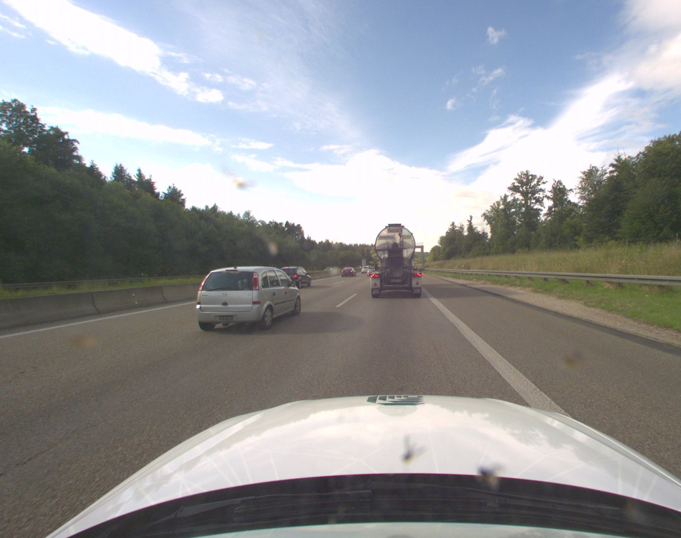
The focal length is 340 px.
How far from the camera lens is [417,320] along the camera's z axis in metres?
9.18

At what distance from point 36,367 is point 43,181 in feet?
135

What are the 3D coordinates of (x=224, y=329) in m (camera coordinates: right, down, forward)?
(-2.39, 1.27, 7.84)

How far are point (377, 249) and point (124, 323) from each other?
10.0 metres

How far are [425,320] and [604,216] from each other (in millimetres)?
61258

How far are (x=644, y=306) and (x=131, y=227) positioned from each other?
1917 inches

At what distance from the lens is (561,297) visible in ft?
41.5

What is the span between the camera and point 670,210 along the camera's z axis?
1542 inches

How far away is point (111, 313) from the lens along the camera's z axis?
1384 cm

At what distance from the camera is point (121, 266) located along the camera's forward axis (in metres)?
44.2

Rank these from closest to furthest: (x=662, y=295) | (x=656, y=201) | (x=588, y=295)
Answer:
(x=662, y=295) → (x=588, y=295) → (x=656, y=201)

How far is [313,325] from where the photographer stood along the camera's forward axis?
927 centimetres

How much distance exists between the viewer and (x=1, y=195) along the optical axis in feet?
119

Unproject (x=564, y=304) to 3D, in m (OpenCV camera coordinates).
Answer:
(7.89, 1.22, 10.98)

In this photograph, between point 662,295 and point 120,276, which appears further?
point 120,276

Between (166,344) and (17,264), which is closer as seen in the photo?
(166,344)

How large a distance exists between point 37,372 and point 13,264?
3501 centimetres

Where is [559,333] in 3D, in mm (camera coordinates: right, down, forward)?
(4707, 1377, 6741)

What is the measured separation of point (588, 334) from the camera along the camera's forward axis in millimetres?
6567

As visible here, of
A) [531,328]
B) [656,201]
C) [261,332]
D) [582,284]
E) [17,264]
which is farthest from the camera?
[656,201]

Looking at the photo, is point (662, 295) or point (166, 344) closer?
point (166, 344)

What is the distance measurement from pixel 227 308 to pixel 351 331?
2749 millimetres

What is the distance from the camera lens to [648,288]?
10.5 m
